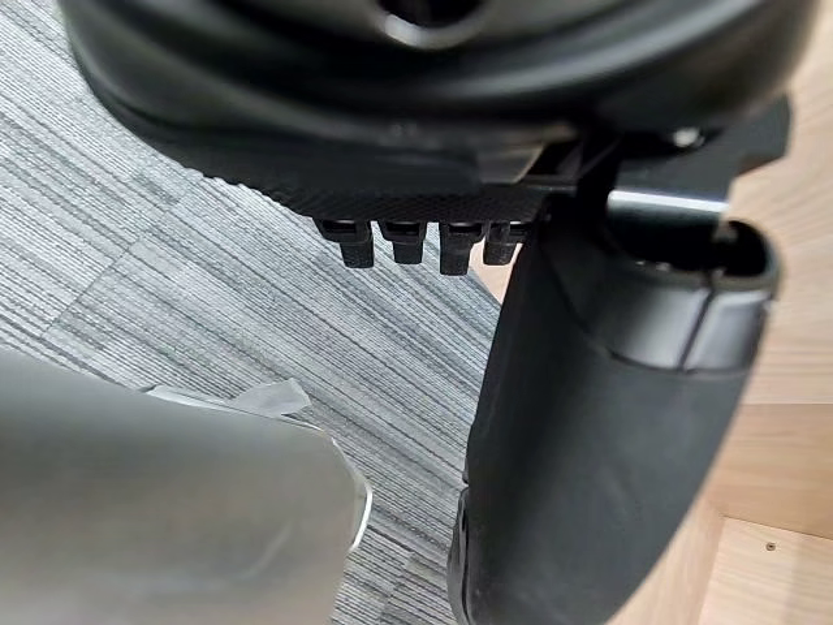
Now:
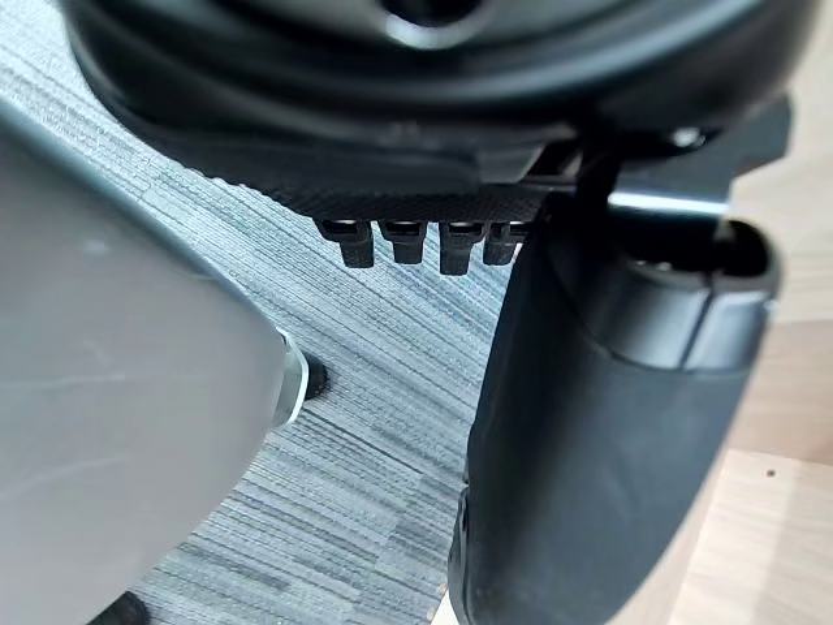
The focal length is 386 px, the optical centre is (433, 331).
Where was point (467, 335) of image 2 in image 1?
[460, 396]
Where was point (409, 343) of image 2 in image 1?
[402, 405]
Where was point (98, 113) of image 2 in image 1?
[90, 161]
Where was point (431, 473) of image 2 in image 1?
[421, 550]
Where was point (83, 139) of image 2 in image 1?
[72, 188]
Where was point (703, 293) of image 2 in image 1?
on the gripper
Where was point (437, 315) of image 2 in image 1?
[432, 377]
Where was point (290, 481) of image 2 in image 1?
hidden
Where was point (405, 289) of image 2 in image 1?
[399, 349]
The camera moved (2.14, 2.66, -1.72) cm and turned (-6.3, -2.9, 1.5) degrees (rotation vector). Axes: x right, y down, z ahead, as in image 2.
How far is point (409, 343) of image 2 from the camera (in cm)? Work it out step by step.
In image 1: (402, 405)
Lens distortion: small
Without the rotation = (402, 405) rotated by (6.3, 2.9, -1.5) degrees = (423, 362)
Shift in y = 362 - 343 = 19 px
Pixels from centre = 362 - 331 = 31 px
Depth = (focal length * move down - pixels from centre * move ahead) / shift = (386 * 2.66 - 31 * (-1.72)) / 19 = (1026.76 - (-53.32)) / 19 = 1080.08 / 19 = 56.8 cm
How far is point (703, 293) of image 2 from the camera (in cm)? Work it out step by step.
In image 1: it moves with the camera, so can't triangulate
Depth ≈ 4.0 cm
